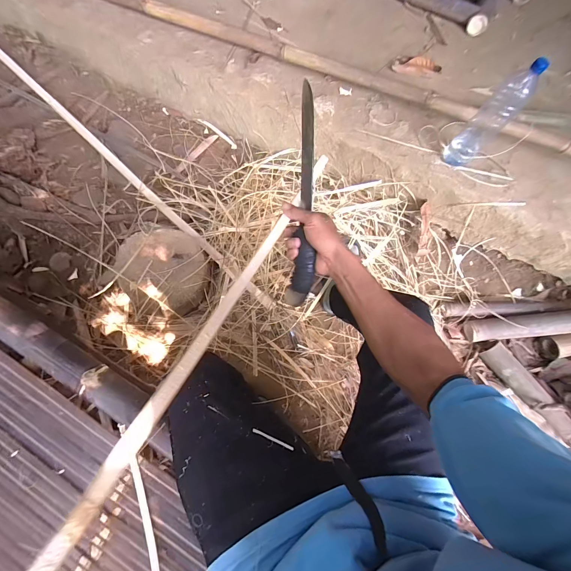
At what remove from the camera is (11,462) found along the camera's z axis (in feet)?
1.62

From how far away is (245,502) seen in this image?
1.398 feet

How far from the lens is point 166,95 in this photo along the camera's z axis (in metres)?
1.13

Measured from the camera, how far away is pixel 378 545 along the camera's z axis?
0.35 meters

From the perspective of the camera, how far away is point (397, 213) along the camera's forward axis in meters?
1.06

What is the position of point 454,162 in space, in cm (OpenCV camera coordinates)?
(54.2, -39.5, 93.7)

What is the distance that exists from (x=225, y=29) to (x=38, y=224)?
0.94 metres

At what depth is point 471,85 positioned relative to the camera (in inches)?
39.70

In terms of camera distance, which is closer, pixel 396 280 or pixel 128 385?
pixel 128 385

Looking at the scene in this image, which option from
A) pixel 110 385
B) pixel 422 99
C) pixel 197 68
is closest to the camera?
pixel 110 385

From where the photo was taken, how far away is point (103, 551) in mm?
471

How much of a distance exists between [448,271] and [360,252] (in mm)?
351

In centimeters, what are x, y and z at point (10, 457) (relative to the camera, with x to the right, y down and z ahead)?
(-46.8, 29.2, 49.8)

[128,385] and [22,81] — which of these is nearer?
[128,385]

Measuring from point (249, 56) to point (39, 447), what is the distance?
1.25 meters

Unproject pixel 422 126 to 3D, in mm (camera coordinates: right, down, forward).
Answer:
(461, -536, 985)

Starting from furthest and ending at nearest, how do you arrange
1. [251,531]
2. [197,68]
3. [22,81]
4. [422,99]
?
[22,81] > [197,68] > [422,99] > [251,531]

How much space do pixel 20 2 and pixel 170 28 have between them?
63.7 centimetres

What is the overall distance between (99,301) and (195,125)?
0.75m

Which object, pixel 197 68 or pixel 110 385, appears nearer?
pixel 110 385

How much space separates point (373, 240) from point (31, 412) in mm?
1023

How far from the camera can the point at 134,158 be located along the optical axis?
1109 mm

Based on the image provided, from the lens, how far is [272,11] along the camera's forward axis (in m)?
1.15
